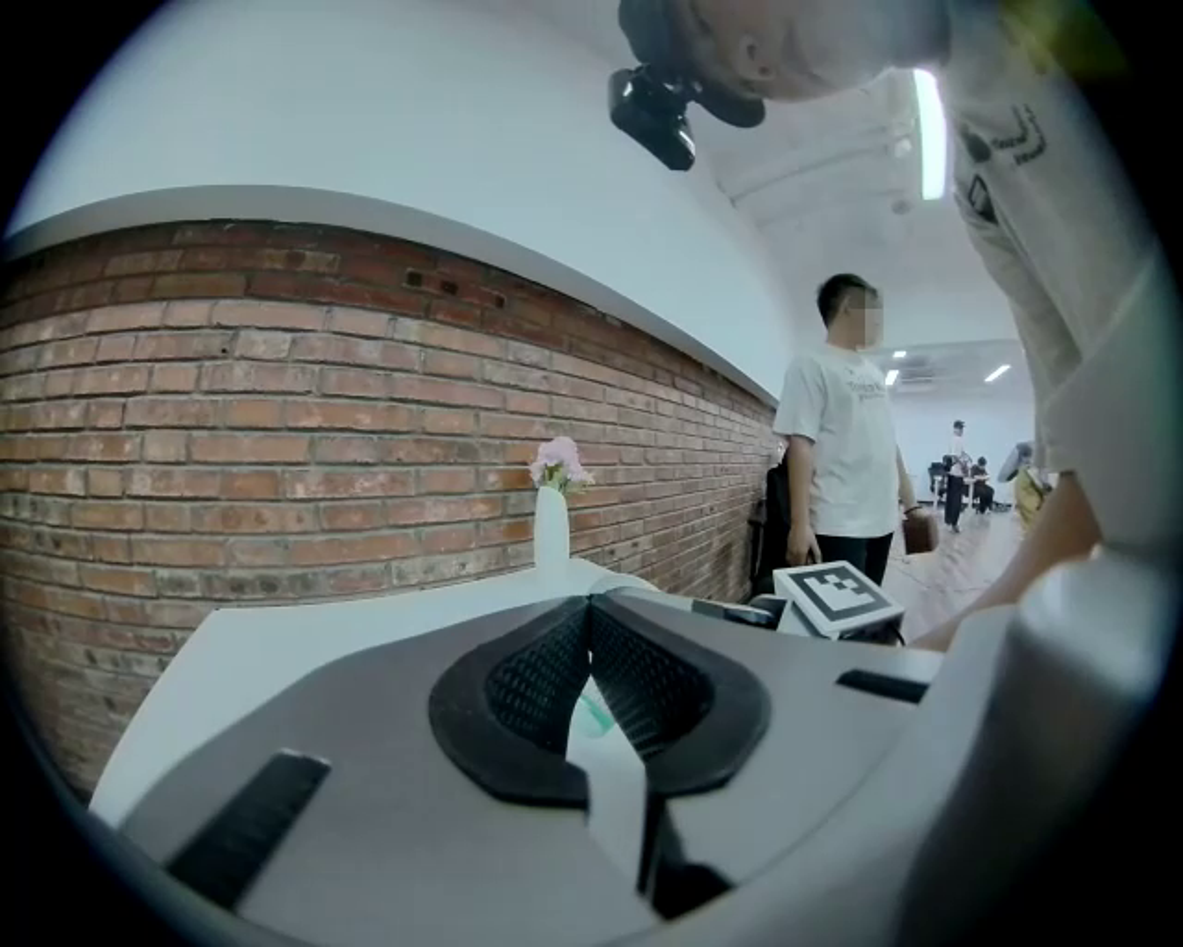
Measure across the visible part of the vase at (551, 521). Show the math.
Physical span ~ 17.1 cm
Edges: (551, 487), (551, 570)
Apparent span = 570 - 487 = 83 px
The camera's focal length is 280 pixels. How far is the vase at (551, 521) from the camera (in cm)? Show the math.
Distance = focal length * physical span / apparent span = 280 * 17.1 / 83 = 57.7 cm
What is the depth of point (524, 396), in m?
0.612
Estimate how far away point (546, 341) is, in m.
0.642
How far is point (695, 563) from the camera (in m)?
1.138
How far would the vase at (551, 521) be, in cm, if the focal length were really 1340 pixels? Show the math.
Distance = focal length * physical span / apparent span = 1340 * 17.1 / 83 = 276.1 cm
